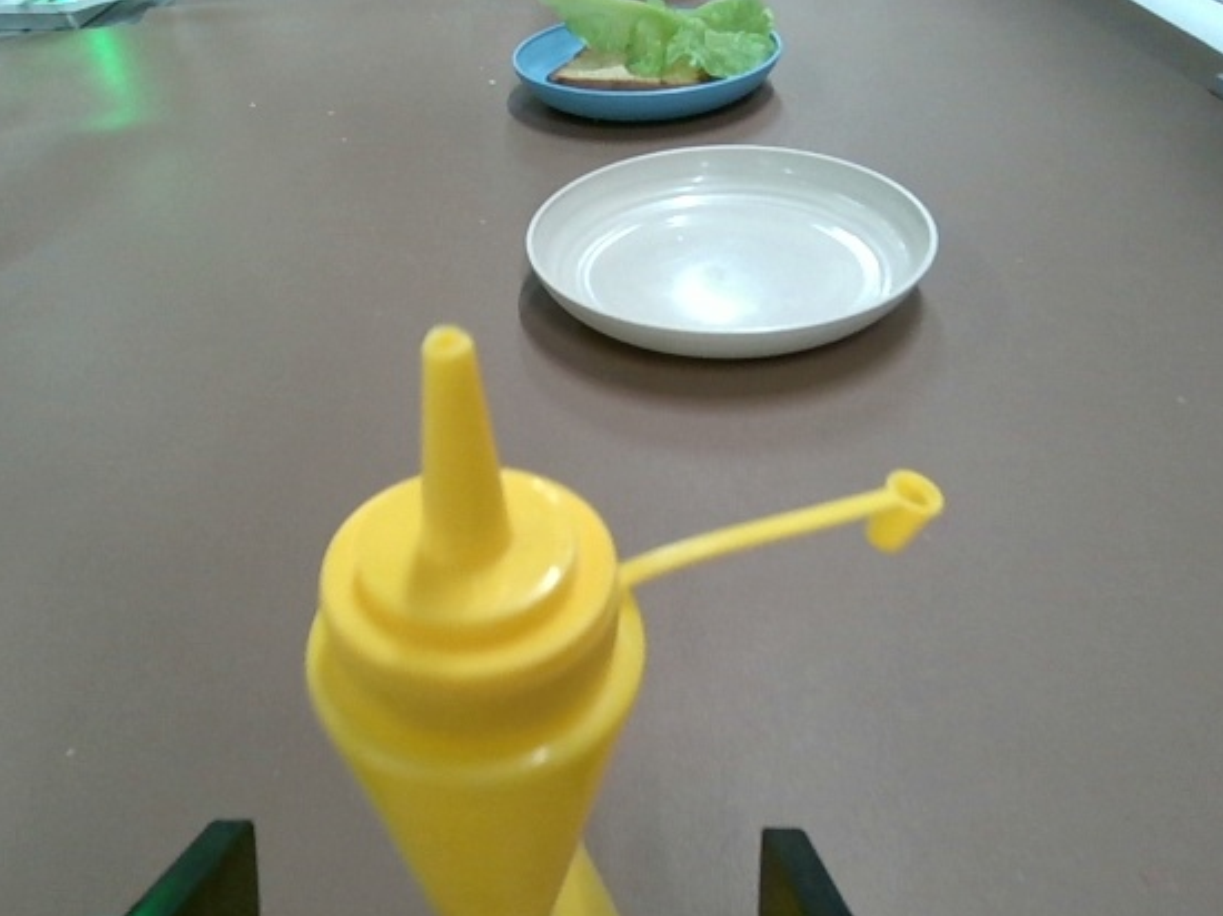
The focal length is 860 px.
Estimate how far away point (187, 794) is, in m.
0.253
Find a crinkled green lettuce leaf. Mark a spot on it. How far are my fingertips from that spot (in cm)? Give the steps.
Where the fingertips would meet: at (516, 845), depth: about 16.4 cm
Crinkled green lettuce leaf: at (723, 38), depth: about 60.4 cm
Ahead = object depth - fingertip depth = 60.4 - 16.4 = 44.0 cm
Right of the fingertips: about 11.8 cm
Down from the fingertips: about -40.9 cm
Distance = sqrt(ahead^2 + right^2 + down^2) = sqrt(44.0^2 + 11.8^2 + (-40.9)^2) = 61.2 cm
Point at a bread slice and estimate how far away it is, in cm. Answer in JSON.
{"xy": [590, 72], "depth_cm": 61.1}
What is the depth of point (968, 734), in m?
0.250
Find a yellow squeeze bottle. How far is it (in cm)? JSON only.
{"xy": [474, 656], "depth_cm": 9.7}
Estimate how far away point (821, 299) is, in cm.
40.8
